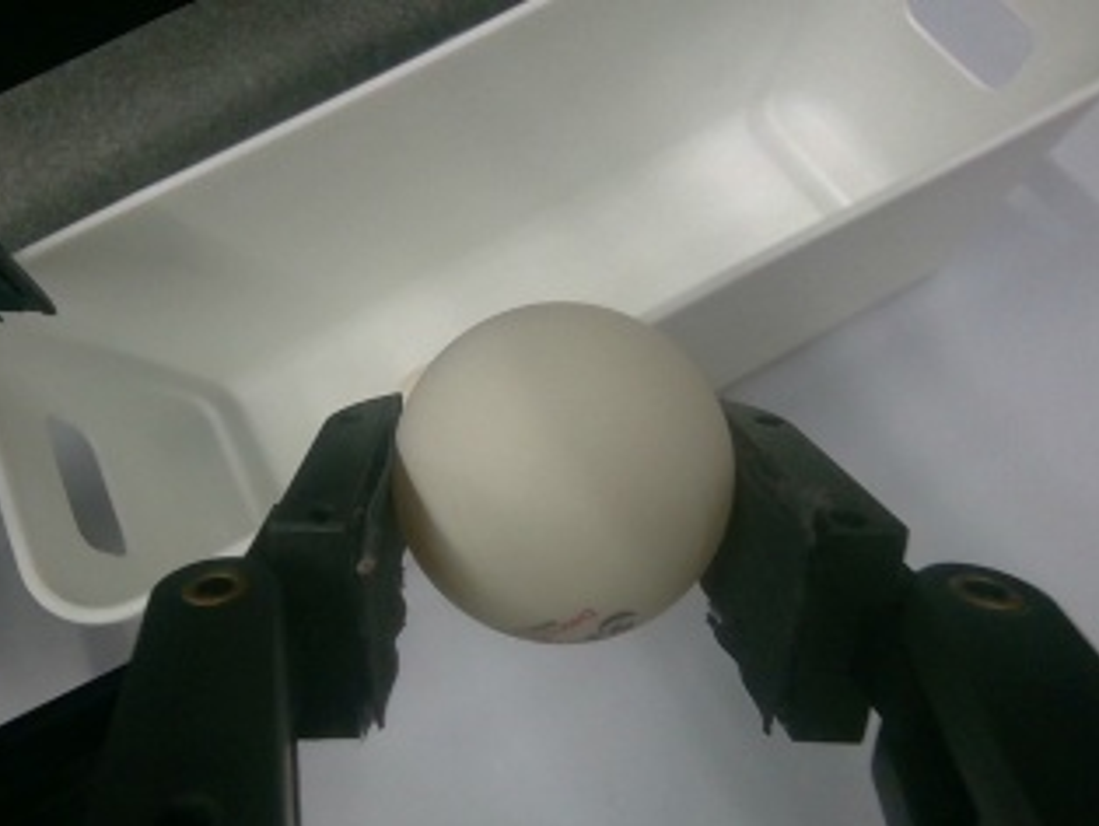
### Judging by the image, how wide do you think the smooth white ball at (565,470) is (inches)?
I'd put it at 1.6 in.

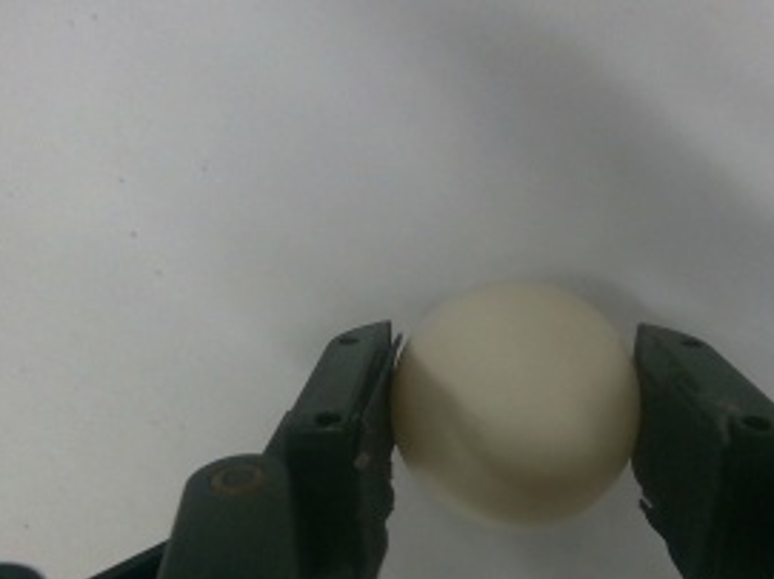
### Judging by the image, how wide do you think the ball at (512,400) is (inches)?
I'd put it at 1.4 in.

